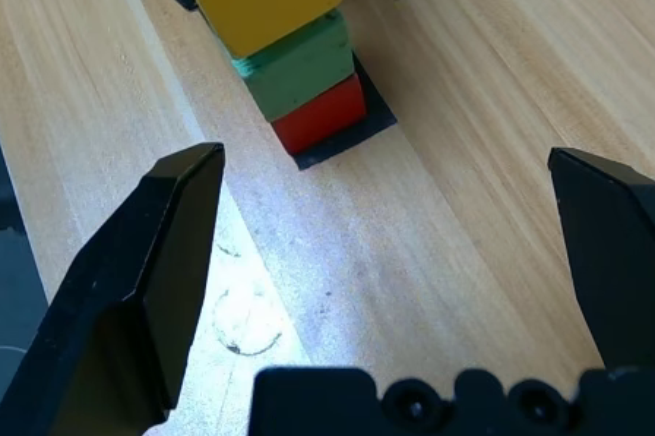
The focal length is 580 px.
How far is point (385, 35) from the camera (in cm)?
28.1
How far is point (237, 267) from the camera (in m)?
0.244
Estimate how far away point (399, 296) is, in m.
0.230
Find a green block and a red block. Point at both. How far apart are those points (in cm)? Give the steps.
Green block: pixel (301, 65), depth ≈ 20.4 cm
Red block: pixel (316, 111), depth ≈ 23.8 cm
Gap in the image plane ≈ 1.5 cm
Depth gap = 23.8 - 20.4 = 3.4 cm
Total distance = sqrt(gap in the image plane^2 + depth gap^2) = sqrt(1.5^2 + 3.4^2) = 3.7 cm
